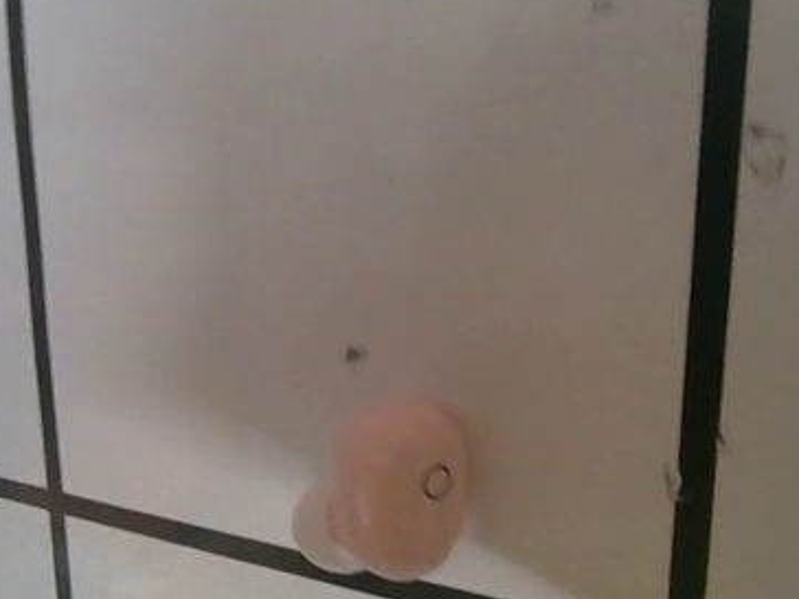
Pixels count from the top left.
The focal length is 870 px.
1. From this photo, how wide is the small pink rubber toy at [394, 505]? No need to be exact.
16 millimeters
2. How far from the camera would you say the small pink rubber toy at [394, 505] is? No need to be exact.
101 millimeters
